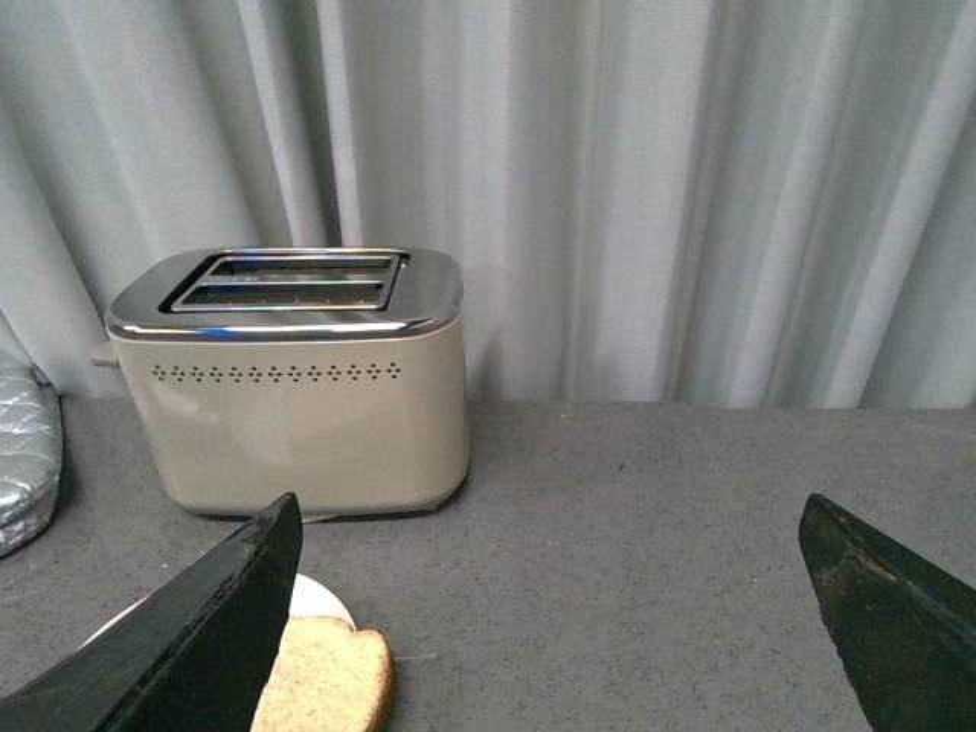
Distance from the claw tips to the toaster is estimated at 342mm.
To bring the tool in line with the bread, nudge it left.
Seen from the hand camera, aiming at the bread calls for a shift down.
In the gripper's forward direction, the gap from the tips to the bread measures 140mm.
